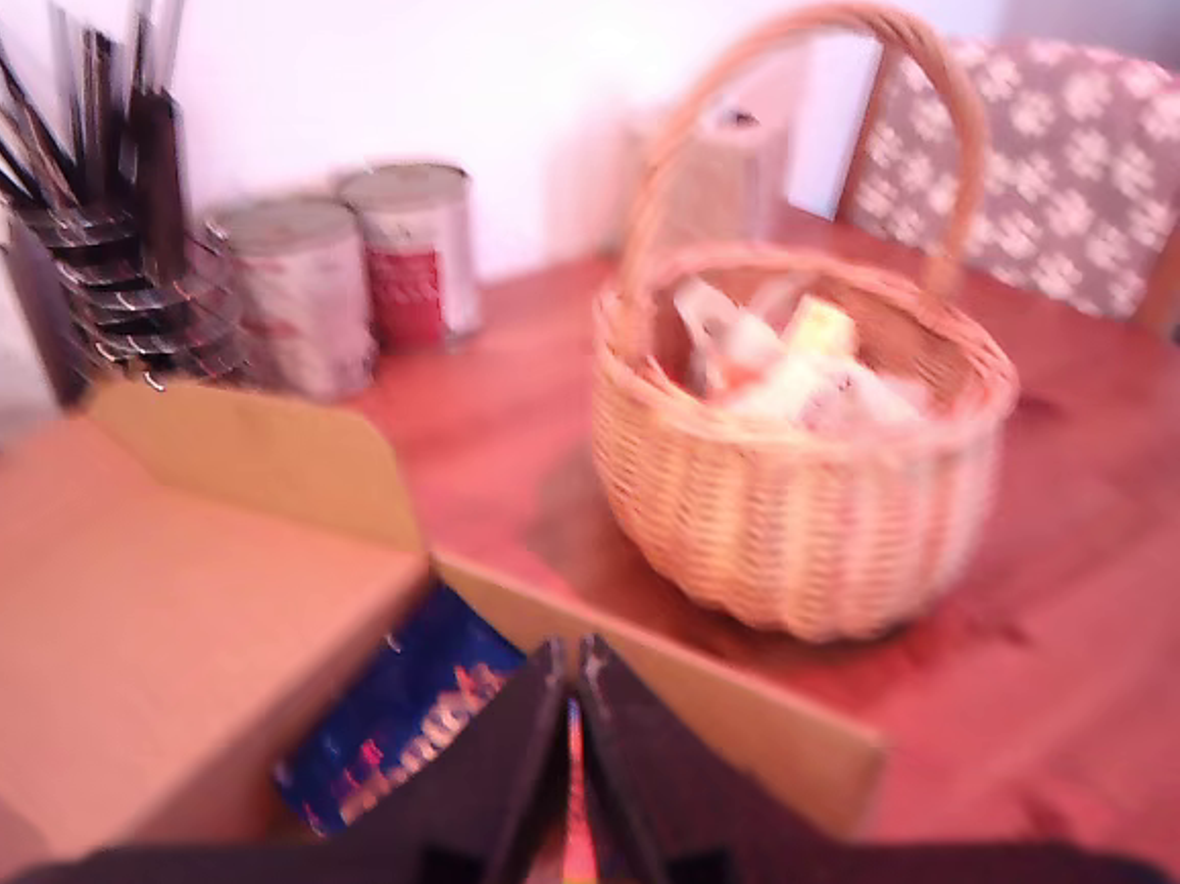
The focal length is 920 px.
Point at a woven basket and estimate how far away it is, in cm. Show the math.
Pixel: (809, 535)
Edges: (805, 9), (805, 637)
Size in the image = 637 − 9 = 628 px
Real size ≈ 27.6 cm
Depth = focal length × real size / size in the image = 920 × 27.6 / 628 = 40.4 cm
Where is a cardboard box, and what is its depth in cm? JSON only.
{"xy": [121, 617], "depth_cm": 39.5}
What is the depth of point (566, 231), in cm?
85.6
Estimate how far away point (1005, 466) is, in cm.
57.2
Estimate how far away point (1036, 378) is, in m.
0.66
